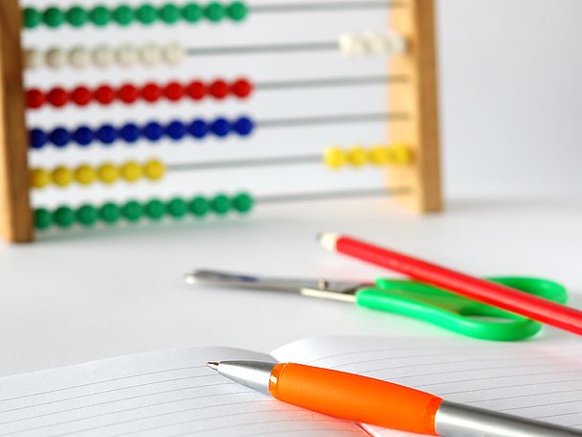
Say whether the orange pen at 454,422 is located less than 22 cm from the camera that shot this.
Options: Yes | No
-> No
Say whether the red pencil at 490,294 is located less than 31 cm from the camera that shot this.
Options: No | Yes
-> No
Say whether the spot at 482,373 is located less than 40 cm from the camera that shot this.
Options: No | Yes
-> No
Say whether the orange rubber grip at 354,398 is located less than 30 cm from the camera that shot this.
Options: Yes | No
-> No
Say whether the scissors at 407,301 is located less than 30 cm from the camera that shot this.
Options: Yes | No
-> No
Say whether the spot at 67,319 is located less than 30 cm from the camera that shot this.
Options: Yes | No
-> No
